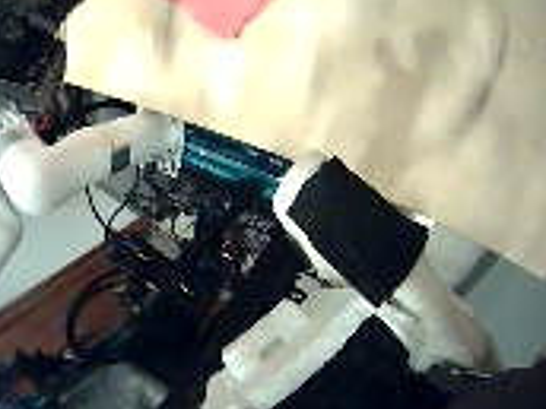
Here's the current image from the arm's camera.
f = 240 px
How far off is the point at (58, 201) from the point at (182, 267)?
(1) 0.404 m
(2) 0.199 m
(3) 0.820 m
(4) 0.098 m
(2)

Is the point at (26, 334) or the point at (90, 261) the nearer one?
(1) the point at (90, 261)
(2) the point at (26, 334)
(2)

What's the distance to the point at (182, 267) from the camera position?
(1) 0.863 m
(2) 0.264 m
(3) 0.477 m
(2)

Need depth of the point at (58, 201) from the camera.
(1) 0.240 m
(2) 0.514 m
(1)

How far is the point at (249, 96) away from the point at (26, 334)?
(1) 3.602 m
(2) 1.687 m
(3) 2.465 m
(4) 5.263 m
(2)

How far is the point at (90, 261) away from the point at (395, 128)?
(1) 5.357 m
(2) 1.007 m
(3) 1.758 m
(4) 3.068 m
(3)

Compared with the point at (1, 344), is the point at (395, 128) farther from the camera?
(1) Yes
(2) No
(2)

